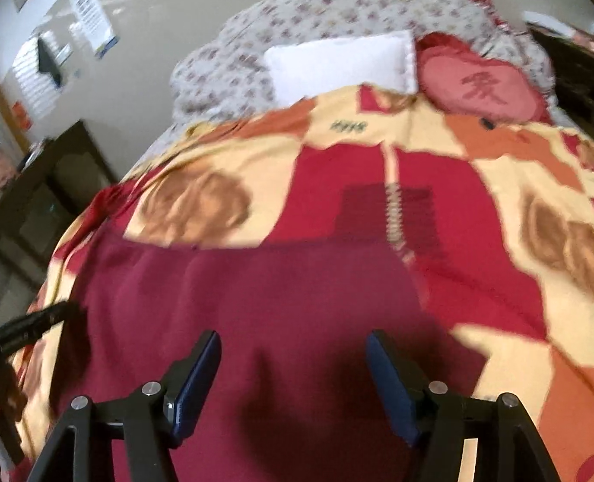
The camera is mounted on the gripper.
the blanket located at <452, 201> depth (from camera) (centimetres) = 27
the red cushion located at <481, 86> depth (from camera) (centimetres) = 47
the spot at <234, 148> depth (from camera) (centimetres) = 38
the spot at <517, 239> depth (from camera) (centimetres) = 22
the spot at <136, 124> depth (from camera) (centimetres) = 122
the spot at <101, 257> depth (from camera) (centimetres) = 25
